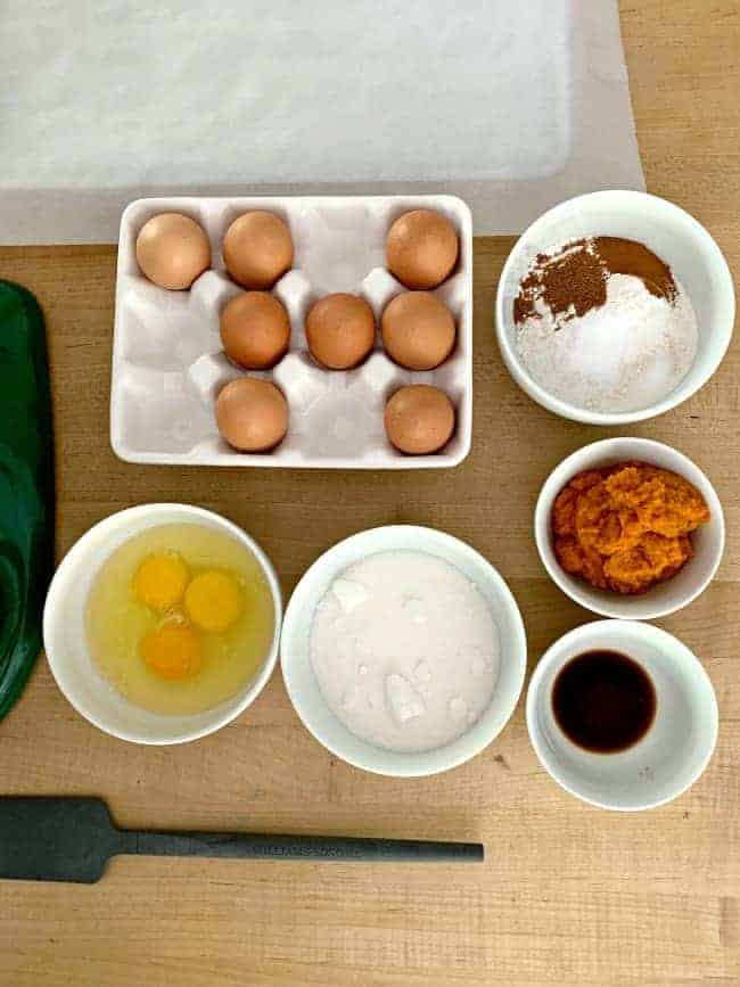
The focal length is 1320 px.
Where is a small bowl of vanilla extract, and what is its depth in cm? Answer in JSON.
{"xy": [623, 714], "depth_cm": 76.9}
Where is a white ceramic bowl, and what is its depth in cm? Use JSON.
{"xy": [310, 684], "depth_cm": 74.9}
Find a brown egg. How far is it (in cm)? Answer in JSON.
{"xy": [421, 248], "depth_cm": 74.6}
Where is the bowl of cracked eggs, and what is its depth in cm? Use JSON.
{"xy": [162, 623], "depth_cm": 77.3}
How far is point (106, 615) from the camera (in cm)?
77.1
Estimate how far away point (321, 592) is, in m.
0.76
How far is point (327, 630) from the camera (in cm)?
76.2
